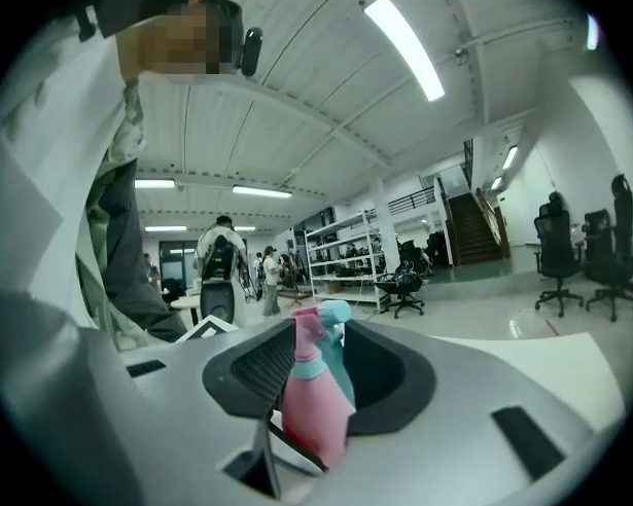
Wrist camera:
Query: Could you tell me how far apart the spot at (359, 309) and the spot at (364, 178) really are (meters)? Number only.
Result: 2.72
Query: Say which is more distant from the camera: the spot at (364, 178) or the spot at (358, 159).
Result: spot at (364, 178)
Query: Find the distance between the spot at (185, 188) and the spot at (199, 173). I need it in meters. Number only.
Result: 0.63
